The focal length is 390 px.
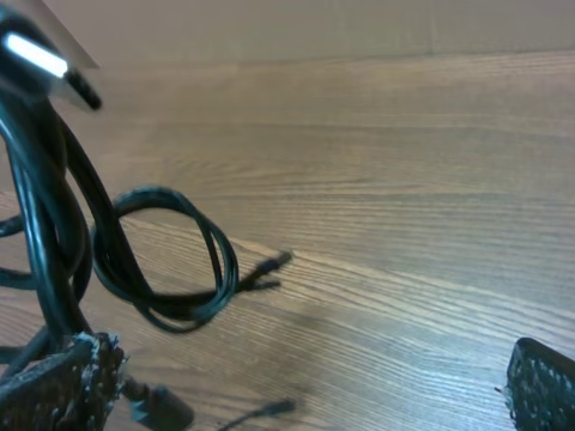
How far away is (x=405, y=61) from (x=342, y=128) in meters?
0.16

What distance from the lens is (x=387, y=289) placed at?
40.8 centimetres

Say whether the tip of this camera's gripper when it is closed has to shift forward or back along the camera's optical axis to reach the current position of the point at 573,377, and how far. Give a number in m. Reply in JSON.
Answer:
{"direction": "back", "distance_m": 0.026}

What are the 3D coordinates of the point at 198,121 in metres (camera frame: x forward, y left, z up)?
(0.714, 0.158, 0.169)

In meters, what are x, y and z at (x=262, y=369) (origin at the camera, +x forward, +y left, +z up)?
(0.412, 0.025, -0.161)

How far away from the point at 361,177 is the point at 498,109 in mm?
202

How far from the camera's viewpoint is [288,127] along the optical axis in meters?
0.61

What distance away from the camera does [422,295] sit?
0.39 m

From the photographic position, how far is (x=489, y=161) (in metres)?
0.45

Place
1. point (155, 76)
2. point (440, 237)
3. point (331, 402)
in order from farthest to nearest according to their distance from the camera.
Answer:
1. point (155, 76)
2. point (440, 237)
3. point (331, 402)

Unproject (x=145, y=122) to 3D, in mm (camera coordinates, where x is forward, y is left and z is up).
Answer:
(775, 272, 180)

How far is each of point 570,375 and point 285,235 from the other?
433 millimetres

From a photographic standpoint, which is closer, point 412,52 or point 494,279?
point 494,279

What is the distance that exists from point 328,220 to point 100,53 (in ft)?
2.61

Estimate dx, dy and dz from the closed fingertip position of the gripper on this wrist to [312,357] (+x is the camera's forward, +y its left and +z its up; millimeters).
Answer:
(304, -18, -111)

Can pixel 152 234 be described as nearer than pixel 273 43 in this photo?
Yes

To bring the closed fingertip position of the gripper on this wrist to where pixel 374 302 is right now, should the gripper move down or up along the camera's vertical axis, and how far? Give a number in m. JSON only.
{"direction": "down", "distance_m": 0.058}

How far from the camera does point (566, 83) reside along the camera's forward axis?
47.0 cm

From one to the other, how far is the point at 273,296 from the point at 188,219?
19.7cm

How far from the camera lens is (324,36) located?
656 mm

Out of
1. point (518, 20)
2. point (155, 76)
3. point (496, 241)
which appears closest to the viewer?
point (496, 241)

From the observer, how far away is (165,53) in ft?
2.82

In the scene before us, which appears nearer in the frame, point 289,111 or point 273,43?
point 289,111

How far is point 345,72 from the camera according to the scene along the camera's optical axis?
0.64 m

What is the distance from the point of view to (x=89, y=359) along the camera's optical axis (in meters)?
0.08

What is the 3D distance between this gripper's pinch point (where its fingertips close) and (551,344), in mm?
331

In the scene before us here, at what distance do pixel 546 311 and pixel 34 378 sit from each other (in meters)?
0.39
